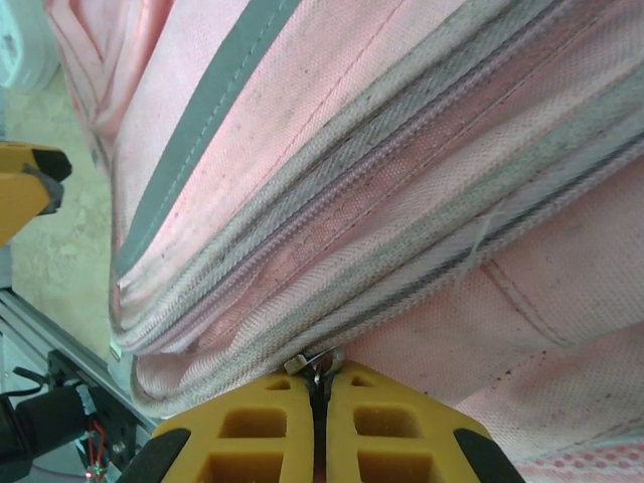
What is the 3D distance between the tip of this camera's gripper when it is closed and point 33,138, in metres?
0.571

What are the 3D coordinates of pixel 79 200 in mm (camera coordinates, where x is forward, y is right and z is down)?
(442, -269, -43)

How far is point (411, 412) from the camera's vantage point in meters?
0.069

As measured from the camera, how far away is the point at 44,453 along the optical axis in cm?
41.7

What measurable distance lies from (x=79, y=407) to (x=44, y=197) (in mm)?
368

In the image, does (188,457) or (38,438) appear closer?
(188,457)

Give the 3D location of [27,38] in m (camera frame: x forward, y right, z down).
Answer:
(0.403, -0.299, -0.205)

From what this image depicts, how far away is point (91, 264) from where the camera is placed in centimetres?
44.2

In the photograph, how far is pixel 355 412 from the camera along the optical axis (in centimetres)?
7.0

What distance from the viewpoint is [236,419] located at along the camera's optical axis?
7.0cm

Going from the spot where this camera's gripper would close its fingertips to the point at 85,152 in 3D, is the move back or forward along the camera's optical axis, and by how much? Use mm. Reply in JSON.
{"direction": "forward", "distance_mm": 330}

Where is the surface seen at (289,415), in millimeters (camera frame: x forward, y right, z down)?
(68, -5, 30)

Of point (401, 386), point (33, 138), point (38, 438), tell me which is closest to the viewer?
point (401, 386)

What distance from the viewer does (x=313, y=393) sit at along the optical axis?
3.00 inches

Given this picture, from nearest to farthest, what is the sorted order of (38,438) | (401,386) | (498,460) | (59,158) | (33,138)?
(498,460), (401,386), (59,158), (38,438), (33,138)

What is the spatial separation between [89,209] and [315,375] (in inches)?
17.10

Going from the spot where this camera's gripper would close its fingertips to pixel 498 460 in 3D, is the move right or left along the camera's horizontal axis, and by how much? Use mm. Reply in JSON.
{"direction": "right", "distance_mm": 25}

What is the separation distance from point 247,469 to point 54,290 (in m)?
0.559

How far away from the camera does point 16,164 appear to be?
0.240m

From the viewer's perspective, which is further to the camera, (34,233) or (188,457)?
(34,233)

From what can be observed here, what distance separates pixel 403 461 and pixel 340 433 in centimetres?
1.0

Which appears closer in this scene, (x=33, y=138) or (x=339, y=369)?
(x=339, y=369)

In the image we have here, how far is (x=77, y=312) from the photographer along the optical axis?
1.557ft

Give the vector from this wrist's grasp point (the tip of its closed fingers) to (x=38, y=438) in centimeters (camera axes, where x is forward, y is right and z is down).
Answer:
(31.8, -29.5, 17.5)

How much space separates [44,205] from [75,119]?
0.989 feet

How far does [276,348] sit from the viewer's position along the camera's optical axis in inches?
3.37

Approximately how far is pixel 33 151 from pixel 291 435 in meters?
0.268
